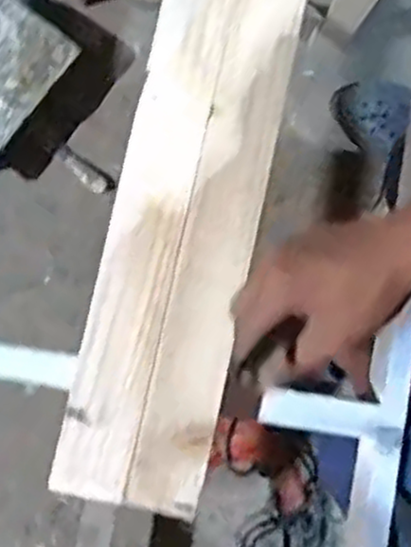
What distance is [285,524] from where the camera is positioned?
1429 mm

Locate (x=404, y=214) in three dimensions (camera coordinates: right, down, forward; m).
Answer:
(0.120, -0.036, 0.449)

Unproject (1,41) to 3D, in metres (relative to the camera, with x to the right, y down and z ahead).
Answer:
(-0.368, -0.418, 1.309)

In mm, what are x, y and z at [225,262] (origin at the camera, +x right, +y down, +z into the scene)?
(18, -11, 646)

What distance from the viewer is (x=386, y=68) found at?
1.42 metres

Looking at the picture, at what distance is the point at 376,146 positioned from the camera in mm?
1366

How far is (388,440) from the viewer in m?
0.67

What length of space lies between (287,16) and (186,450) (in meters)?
0.38

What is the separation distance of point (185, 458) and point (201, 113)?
283mm

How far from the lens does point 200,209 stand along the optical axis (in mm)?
640

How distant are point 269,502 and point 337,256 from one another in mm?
1052

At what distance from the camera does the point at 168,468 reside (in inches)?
24.99

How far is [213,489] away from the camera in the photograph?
1424 millimetres

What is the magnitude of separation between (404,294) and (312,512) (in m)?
1.05

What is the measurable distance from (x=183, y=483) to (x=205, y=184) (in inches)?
9.52

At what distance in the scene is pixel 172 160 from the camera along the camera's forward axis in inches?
24.82

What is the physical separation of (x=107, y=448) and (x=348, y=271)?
0.939ft

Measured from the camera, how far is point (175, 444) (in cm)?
63.9
